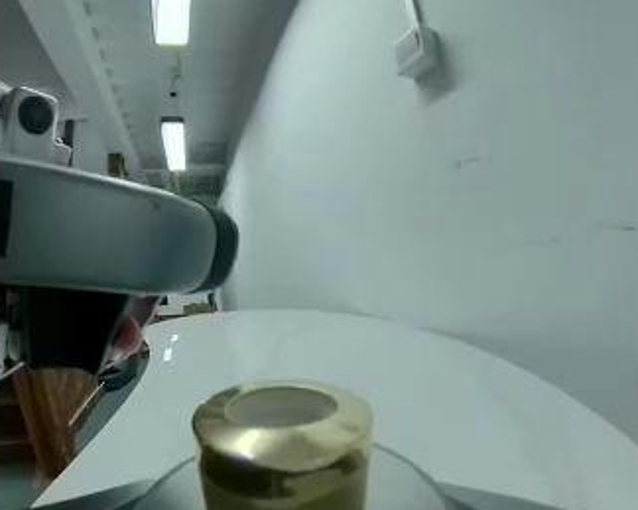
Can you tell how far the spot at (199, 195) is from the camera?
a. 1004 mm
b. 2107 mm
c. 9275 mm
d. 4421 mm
d
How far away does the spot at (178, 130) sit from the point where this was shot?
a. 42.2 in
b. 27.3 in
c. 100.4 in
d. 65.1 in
c
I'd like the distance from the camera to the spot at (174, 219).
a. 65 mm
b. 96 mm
a
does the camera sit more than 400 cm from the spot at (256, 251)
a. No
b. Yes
a
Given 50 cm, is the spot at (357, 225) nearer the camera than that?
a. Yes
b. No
b
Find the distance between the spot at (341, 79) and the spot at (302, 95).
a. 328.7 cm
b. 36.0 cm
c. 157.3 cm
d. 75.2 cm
b
